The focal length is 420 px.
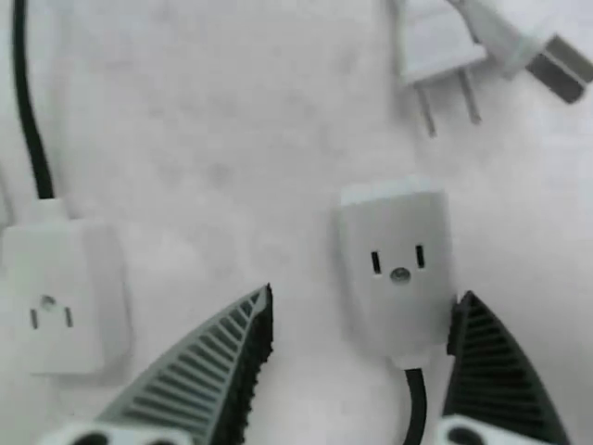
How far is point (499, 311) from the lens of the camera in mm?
129

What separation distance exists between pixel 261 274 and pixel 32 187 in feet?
0.257

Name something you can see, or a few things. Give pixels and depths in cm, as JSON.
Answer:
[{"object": "tabletop", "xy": [233, 111], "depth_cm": 12.2}, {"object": "outlet socket", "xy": [394, 264], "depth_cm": 11.7}, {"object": "loose two-prong plug", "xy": [440, 51], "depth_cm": 10.9}]

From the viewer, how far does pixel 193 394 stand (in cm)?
8.7

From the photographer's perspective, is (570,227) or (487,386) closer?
(487,386)

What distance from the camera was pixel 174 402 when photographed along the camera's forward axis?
0.085m

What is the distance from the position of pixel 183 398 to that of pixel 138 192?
0.067 m

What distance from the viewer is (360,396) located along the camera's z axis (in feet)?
0.440

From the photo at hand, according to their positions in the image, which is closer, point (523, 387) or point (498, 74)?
point (523, 387)

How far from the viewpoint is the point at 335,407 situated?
136 mm

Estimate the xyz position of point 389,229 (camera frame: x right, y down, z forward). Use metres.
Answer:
(0.028, 0.003, 0.115)

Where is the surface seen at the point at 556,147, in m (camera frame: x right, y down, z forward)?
(0.075, -0.019, 0.118)

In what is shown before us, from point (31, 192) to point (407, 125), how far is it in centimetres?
11.8

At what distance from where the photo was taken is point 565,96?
110 millimetres

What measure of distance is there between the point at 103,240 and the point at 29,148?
0.109 ft

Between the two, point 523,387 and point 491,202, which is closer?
point 523,387

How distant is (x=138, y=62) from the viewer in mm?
122

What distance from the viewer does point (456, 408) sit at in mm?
84
